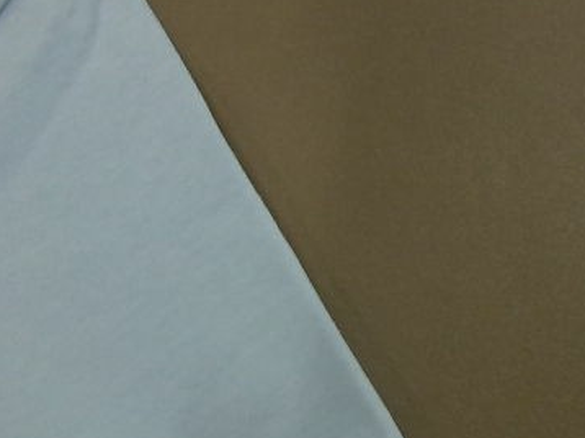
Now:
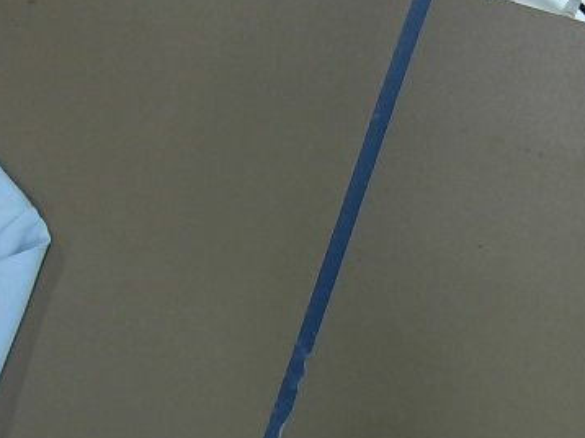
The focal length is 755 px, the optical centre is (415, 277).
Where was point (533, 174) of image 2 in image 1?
out of view
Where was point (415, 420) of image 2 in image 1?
out of view
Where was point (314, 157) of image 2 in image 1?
out of view
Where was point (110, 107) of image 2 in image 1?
out of view
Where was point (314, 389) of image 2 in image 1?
out of view
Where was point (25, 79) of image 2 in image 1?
out of view
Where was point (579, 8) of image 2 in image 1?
out of view
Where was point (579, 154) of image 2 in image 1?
out of view
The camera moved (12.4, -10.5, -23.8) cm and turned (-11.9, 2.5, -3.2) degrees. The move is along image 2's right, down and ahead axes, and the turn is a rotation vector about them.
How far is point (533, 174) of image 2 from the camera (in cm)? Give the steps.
In image 1: out of view, so can't triangulate
Depth ~ 41.9 cm
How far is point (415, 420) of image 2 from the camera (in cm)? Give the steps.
In image 1: out of view, so can't triangulate
Depth ~ 41.3 cm
